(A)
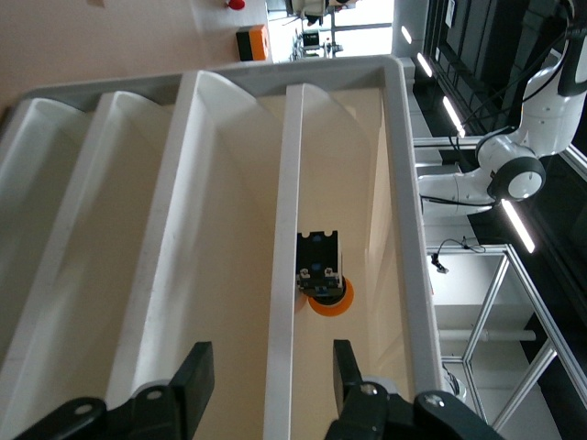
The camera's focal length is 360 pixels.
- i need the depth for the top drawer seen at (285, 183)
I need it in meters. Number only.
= 0.209
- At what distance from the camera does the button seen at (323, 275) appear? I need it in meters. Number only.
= 0.300
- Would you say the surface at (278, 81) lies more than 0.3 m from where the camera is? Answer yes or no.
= No.
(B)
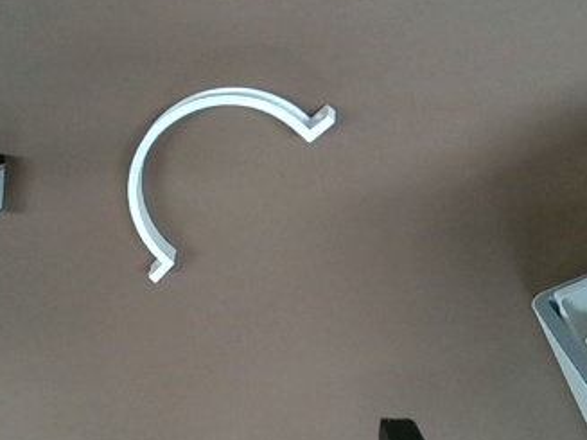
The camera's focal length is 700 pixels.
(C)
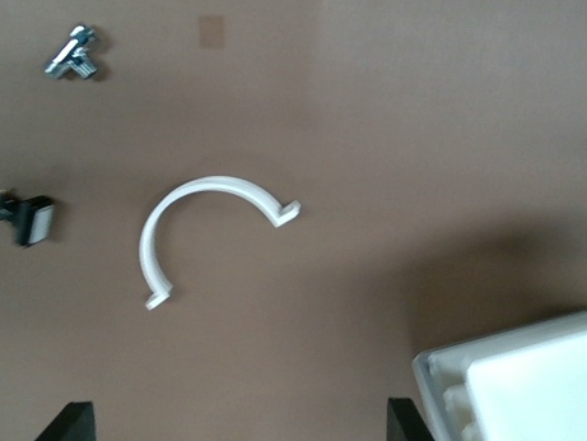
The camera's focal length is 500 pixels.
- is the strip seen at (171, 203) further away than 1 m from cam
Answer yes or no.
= No.
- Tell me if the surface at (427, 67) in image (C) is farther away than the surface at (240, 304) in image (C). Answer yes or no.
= No.
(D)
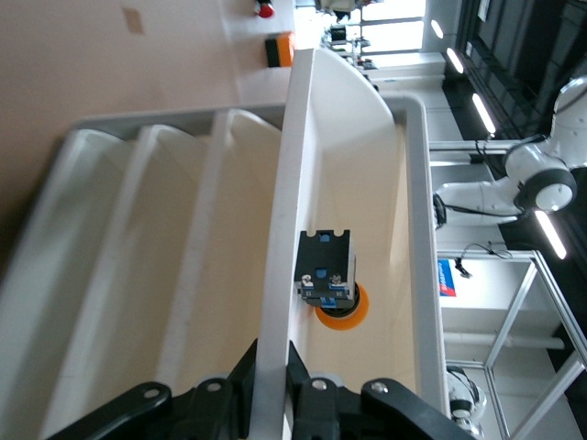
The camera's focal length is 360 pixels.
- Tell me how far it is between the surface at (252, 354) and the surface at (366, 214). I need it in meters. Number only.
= 0.207
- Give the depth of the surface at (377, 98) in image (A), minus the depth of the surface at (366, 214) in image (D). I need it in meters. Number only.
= -0.068
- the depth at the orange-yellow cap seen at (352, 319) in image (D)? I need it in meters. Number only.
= 0.231
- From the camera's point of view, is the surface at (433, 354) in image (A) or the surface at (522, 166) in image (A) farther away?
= surface at (522, 166) in image (A)
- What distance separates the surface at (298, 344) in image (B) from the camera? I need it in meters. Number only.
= 0.619
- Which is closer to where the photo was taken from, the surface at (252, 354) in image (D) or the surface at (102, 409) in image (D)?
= surface at (102, 409) in image (D)
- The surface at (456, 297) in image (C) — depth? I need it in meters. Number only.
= 0.575
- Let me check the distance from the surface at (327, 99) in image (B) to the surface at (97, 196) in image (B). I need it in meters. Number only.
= 0.199
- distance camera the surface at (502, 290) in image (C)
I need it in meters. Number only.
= 0.574
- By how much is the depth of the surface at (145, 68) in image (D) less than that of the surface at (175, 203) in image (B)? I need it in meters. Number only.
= 0.148
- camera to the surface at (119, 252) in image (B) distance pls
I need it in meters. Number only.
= 0.574
